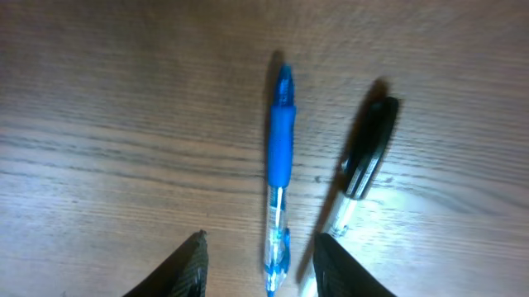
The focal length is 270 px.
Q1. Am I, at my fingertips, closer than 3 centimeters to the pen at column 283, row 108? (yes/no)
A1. no

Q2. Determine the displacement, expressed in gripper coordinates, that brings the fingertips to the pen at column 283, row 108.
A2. 0.9 centimeters to the right; 3.8 centimeters up; 4.2 centimeters forward

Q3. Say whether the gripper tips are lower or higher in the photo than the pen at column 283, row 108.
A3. lower

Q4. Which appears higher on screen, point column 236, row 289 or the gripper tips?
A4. the gripper tips

